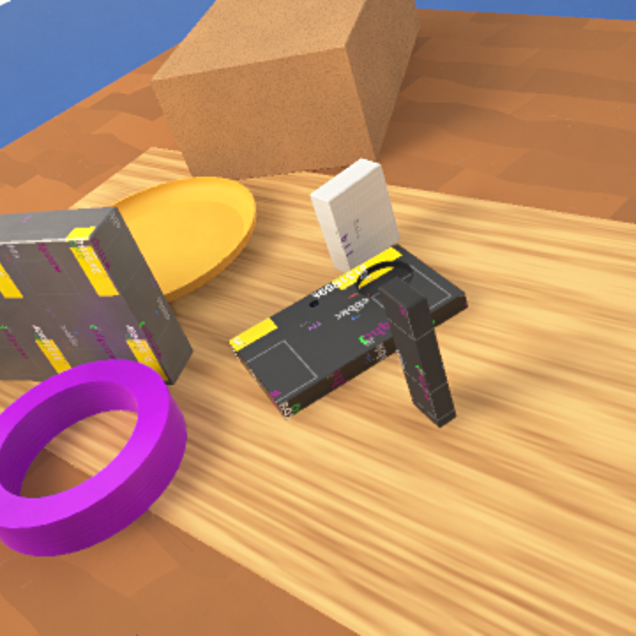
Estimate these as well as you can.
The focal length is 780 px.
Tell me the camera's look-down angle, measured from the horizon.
38 deg.
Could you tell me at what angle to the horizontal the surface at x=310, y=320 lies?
0 deg.
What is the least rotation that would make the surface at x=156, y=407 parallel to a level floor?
0 deg.
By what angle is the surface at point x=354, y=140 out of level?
90 deg.
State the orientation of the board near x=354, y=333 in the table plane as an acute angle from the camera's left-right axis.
29 deg.
